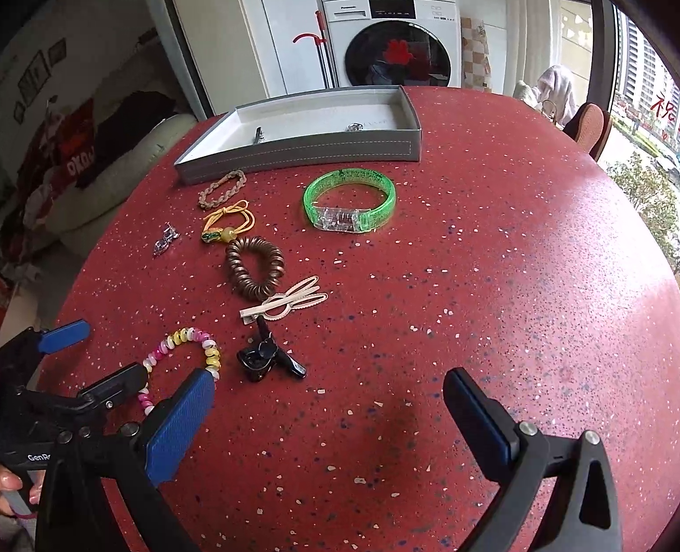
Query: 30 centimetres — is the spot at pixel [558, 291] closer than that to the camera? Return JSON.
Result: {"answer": true}
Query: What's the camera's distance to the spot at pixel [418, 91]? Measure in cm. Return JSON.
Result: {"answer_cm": 43.0}
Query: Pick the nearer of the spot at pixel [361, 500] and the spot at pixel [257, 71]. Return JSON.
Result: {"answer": "spot at pixel [361, 500]"}
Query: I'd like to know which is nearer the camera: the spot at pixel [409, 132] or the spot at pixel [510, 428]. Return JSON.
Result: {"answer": "spot at pixel [510, 428]"}
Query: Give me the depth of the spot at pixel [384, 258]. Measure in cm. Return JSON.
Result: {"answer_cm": 18.5}
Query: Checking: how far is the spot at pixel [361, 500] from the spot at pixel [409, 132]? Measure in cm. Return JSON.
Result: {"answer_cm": 28.4}
